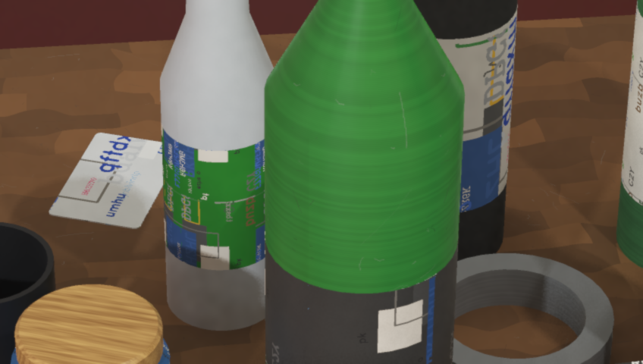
So how far is the card at column 113, row 182 from the point at column 20, row 153?
Answer:
6 cm
So how far is the point at column 161, row 281 from the point at column 201, row 98?
Answer:
15 cm
So how far is the point at column 123, row 48 from the point at column 639, row 268?
Answer:
37 cm
So how far is the point at column 89, row 287 from the point at column 202, row 43?
Answer:
14 cm
Range to the card at column 113, row 182?
Answer:
147 cm
